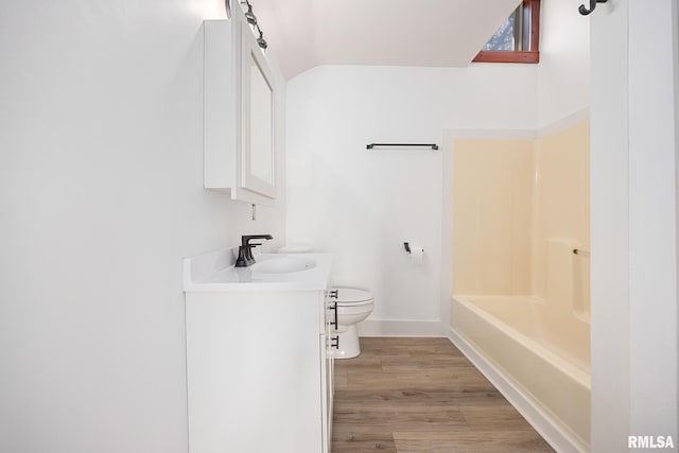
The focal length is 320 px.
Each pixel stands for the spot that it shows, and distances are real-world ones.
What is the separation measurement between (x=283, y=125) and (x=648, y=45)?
215 cm

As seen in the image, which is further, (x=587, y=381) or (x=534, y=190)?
(x=534, y=190)

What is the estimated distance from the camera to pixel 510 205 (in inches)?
107

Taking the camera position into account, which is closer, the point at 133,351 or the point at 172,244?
the point at 133,351

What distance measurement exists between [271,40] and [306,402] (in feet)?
6.87

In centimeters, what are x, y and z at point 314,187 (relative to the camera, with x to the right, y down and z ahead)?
(-21, -33, 267)

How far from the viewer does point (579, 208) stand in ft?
7.21

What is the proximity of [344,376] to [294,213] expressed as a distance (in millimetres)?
1307

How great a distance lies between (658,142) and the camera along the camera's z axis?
0.92 meters

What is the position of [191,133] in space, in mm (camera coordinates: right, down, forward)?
(-519, -327, 1113)

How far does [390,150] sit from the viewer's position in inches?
105

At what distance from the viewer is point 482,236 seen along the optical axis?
272 centimetres

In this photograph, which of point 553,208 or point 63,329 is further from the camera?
point 553,208

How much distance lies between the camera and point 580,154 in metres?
2.19

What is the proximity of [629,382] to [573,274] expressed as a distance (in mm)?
1535

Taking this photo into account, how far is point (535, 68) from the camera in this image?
2.68 metres

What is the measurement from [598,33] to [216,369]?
5.47ft

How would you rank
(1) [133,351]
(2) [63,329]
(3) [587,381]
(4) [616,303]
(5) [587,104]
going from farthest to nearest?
(5) [587,104]
(3) [587,381]
(4) [616,303]
(1) [133,351]
(2) [63,329]

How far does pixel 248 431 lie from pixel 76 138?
988 mm

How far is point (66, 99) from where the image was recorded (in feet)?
2.06

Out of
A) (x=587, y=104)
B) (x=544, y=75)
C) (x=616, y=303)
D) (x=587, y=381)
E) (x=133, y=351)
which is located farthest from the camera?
(x=544, y=75)

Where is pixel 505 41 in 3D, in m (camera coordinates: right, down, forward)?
(1.44, -1.60, 2.76)

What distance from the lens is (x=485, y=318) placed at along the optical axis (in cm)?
213
